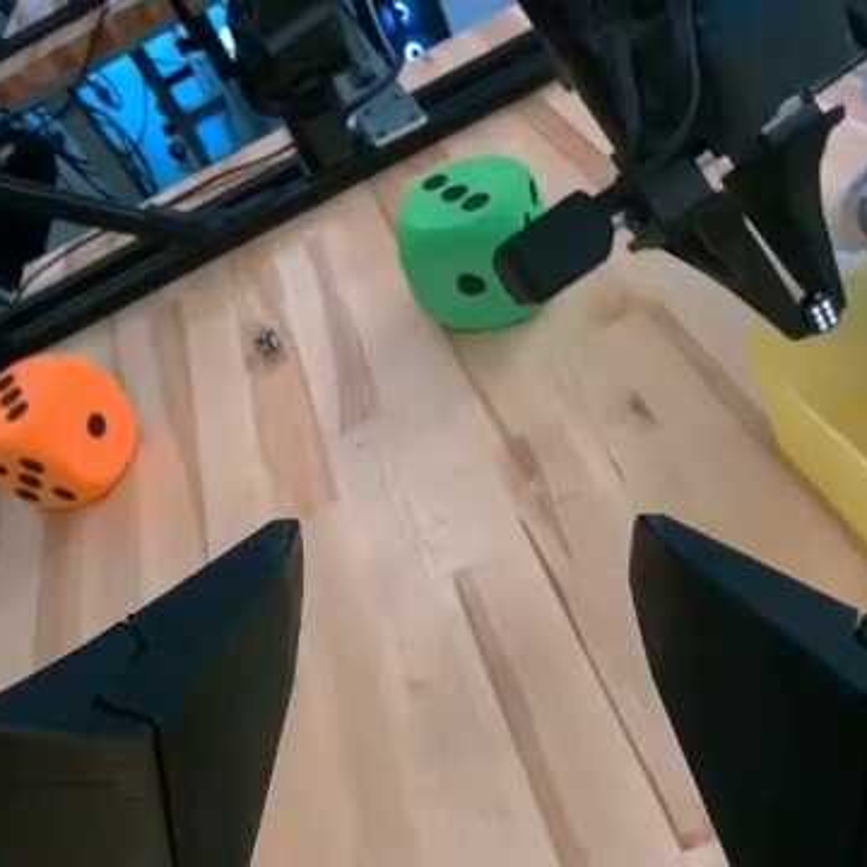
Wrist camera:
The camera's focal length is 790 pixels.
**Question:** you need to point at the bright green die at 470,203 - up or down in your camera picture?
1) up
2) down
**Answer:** 1

